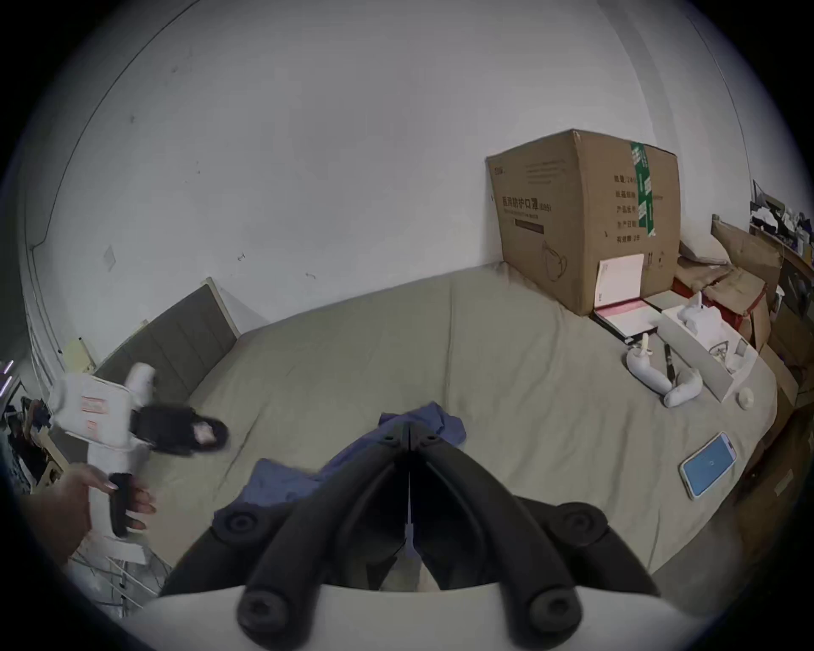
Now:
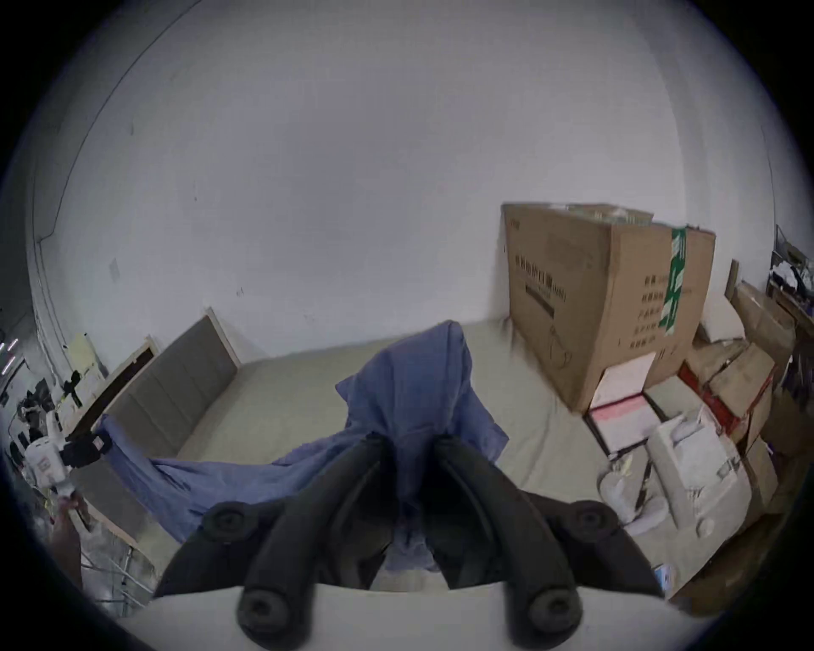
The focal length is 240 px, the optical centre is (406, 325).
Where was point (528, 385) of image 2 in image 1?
[530, 301]
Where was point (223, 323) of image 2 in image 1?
[223, 292]
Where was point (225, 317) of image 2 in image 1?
[225, 286]
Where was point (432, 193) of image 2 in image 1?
[422, 150]
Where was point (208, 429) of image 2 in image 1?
[206, 392]
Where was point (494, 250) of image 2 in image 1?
[481, 198]
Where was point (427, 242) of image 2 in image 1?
[420, 193]
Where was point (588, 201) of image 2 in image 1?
hidden
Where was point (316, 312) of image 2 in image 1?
[316, 269]
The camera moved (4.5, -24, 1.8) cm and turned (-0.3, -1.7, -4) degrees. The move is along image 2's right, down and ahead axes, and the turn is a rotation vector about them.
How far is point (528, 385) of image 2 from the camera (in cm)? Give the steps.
In image 1: (530, 301)
Lens distortion: too large to triangulate
Estimated depth ≈ 67.8 cm
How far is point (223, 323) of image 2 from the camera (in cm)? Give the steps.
In image 1: (223, 292)
Lens distortion: too large to triangulate
Estimated depth ≈ 109.2 cm
